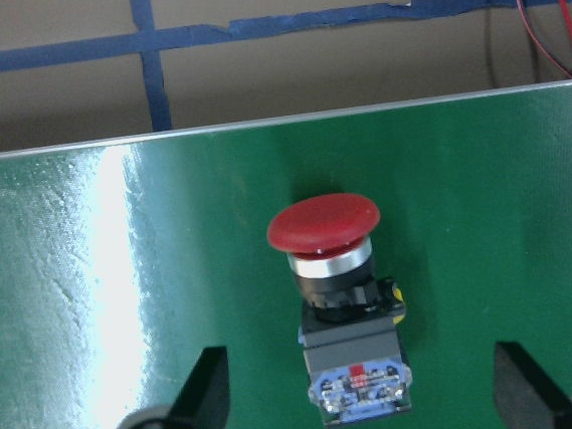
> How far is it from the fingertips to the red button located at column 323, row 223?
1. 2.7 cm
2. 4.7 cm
2. 4.7 cm
